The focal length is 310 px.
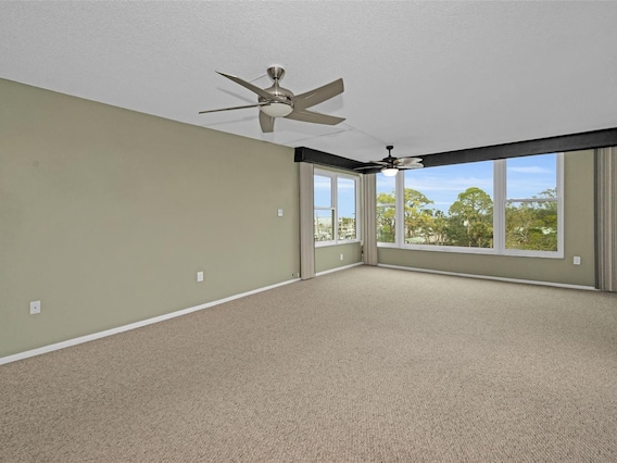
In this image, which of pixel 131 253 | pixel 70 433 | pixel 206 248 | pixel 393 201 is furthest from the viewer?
pixel 393 201

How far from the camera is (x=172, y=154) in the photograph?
3.91 m

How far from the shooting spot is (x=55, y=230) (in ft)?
9.97

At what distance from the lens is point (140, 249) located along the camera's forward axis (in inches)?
144

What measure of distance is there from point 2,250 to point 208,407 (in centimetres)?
234

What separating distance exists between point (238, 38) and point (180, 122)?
7.16 feet

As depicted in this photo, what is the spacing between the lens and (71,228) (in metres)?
3.13

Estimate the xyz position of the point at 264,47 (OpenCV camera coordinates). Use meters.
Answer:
(-0.32, -1.33, 2.26)

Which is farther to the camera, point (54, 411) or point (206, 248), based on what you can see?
point (206, 248)

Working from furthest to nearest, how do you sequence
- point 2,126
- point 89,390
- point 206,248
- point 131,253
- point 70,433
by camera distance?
point 206,248
point 131,253
point 2,126
point 89,390
point 70,433

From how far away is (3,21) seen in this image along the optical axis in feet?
6.46

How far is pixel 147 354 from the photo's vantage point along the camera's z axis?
9.41 ft

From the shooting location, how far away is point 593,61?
2487 millimetres

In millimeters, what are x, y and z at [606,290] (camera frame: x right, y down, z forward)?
(4595, 911, 4740)

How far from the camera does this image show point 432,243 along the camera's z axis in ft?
22.3

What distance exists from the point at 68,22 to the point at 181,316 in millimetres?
3092

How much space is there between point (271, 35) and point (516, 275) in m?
5.76

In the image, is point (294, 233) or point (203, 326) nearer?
point (203, 326)

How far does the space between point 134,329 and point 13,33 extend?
2.80 meters

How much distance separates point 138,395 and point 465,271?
234 inches

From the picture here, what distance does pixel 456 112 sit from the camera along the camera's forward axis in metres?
3.72

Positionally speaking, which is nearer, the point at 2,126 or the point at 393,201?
the point at 2,126

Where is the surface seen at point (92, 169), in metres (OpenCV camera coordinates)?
(-2.24, -0.65, 3.25)
